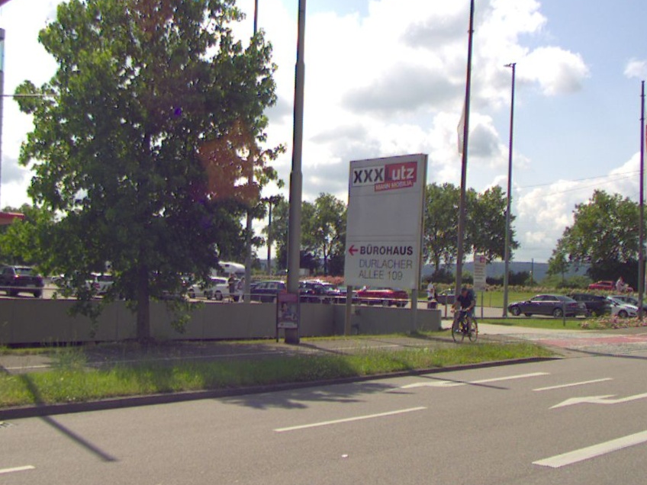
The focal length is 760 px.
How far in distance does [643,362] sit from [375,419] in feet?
37.0

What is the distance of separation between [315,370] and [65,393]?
500 cm

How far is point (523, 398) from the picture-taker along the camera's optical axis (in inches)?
458

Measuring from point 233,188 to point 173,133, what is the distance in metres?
1.95

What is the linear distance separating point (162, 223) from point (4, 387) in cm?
636

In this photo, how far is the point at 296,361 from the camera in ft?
45.4

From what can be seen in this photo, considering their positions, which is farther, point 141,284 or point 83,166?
point 141,284

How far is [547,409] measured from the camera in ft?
34.7

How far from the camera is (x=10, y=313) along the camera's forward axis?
20.9m

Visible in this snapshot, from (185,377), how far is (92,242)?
671 centimetres

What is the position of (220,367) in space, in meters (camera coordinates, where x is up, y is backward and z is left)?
(-2.03, -12.56, 1.73)

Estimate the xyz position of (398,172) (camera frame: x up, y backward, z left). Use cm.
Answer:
(216, -2547, -238)

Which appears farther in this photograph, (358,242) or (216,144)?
(358,242)

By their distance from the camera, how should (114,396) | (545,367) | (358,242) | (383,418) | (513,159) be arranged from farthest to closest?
(513,159) > (358,242) > (545,367) > (114,396) > (383,418)

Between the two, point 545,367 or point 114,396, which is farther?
point 545,367

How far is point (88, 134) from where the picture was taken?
58.4 feet

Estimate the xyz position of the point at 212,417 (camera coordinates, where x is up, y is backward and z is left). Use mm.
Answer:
(-2120, -9332, 1398)

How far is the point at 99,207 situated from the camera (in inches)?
711

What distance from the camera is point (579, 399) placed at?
1157 cm

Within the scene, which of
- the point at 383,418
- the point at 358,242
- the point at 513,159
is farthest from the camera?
the point at 513,159

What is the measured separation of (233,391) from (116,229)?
525 cm

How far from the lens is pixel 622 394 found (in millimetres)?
12279

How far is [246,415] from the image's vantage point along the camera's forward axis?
950 cm
